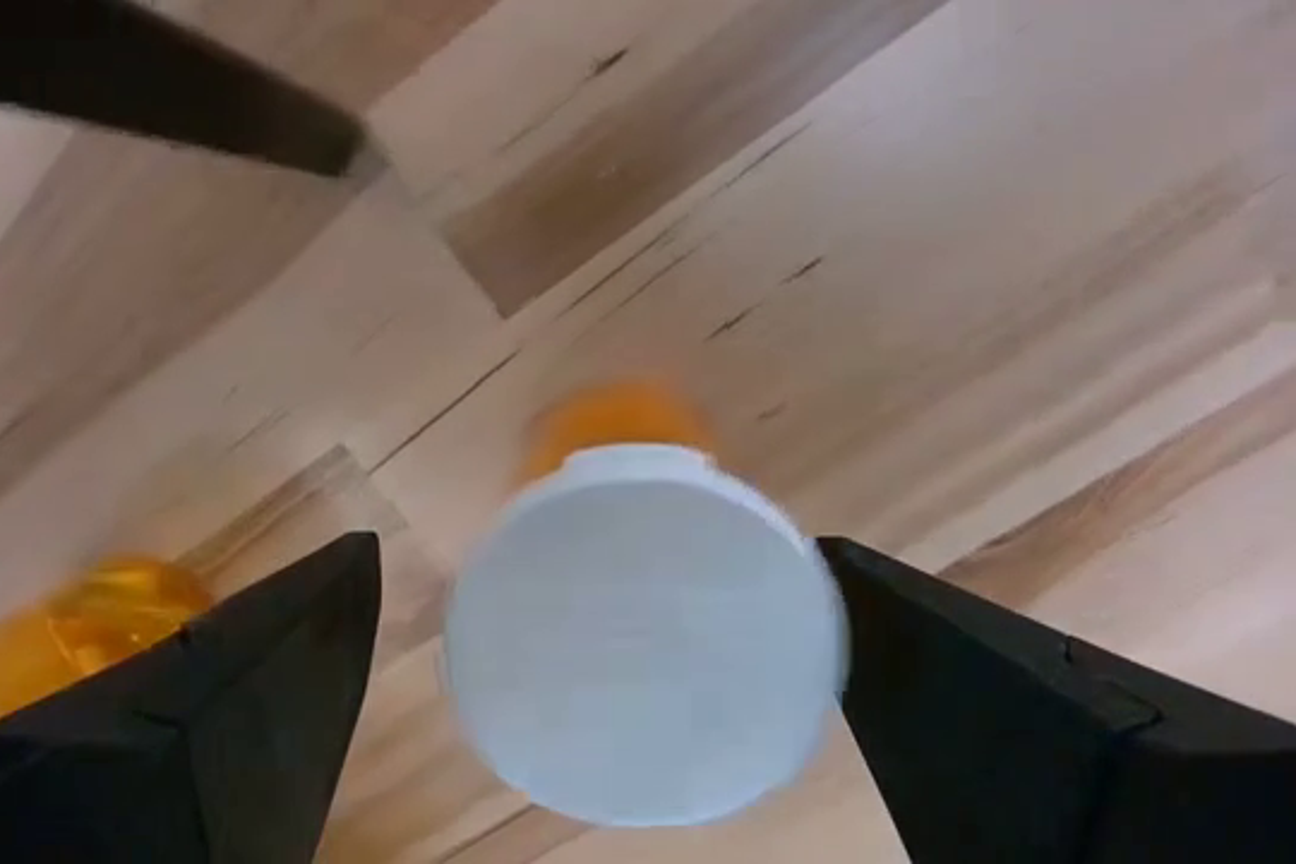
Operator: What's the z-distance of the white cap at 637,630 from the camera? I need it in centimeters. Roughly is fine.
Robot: 9 cm
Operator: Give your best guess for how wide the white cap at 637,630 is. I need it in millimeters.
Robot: 46 mm
